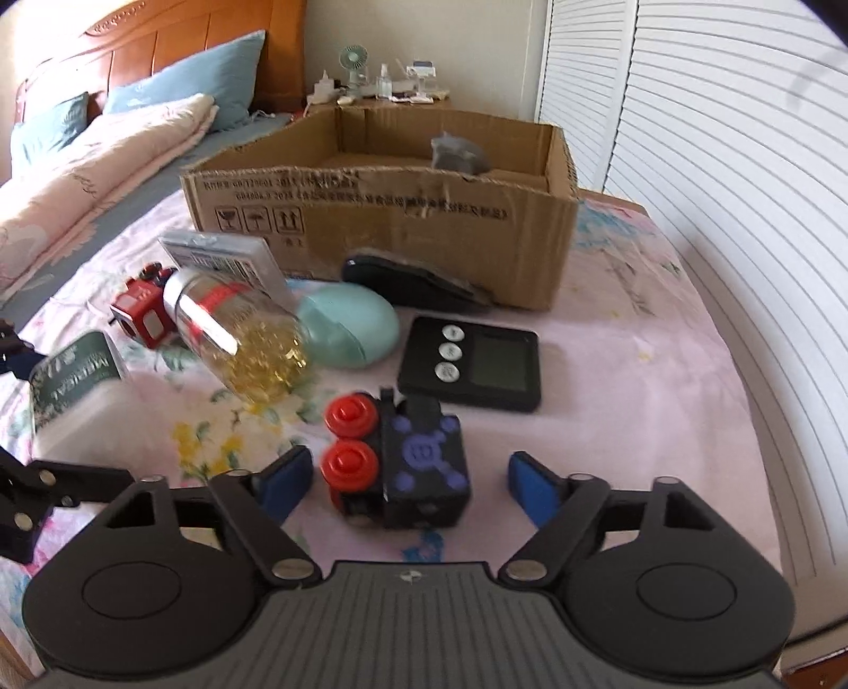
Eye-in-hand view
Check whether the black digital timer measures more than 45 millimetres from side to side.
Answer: yes
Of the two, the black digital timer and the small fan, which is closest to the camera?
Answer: the black digital timer
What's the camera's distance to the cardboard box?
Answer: 194 millimetres
